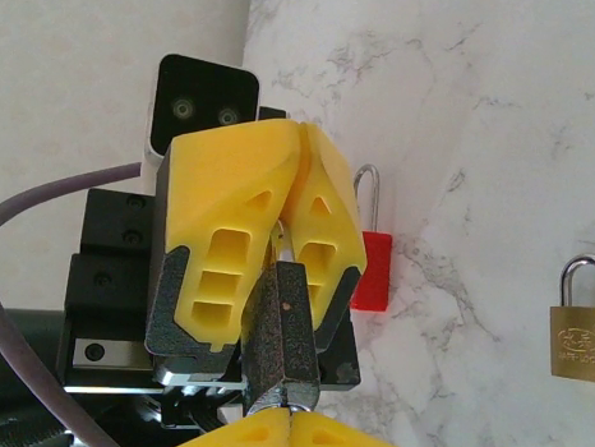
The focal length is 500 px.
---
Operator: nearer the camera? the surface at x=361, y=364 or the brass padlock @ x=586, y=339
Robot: the brass padlock @ x=586, y=339
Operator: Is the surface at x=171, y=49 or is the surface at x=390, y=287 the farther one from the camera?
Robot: the surface at x=171, y=49
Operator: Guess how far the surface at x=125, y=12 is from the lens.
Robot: 26.8in
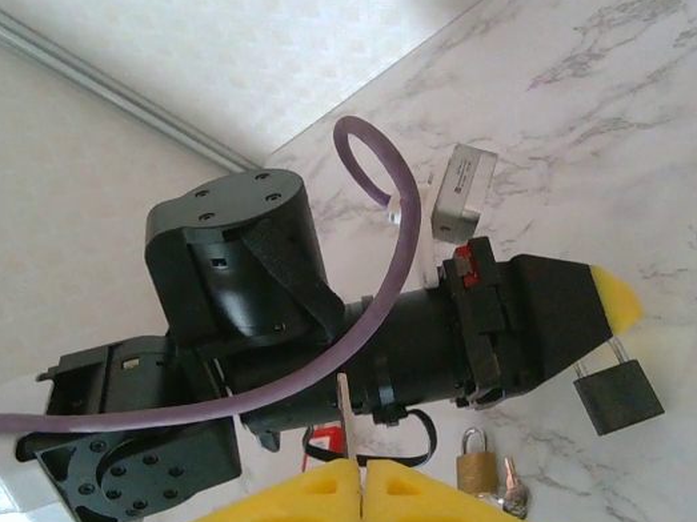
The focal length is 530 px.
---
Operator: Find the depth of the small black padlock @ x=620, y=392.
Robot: 9.9in
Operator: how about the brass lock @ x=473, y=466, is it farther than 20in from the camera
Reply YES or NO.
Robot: NO
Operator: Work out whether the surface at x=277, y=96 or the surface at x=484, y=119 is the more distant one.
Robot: the surface at x=277, y=96
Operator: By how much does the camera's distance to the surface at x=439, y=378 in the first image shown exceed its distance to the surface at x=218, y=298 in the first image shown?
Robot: 4.3in
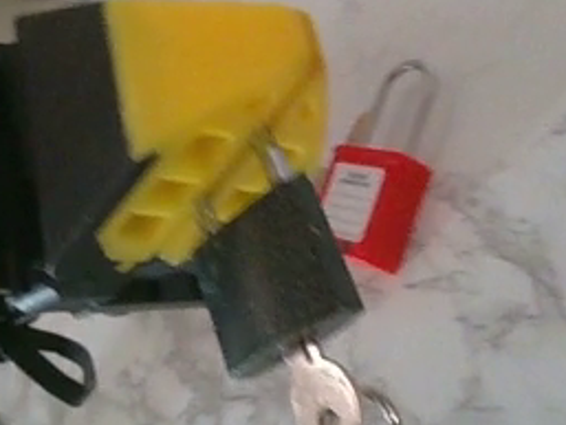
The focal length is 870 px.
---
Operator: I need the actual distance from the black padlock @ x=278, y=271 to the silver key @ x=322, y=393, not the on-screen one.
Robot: 0.9in
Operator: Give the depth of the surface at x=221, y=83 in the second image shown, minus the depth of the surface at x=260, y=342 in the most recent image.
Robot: 24.6in
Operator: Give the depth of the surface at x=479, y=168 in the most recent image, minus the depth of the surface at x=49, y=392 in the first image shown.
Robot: 7.4in
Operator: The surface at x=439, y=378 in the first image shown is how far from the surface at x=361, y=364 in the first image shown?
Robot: 2.9in
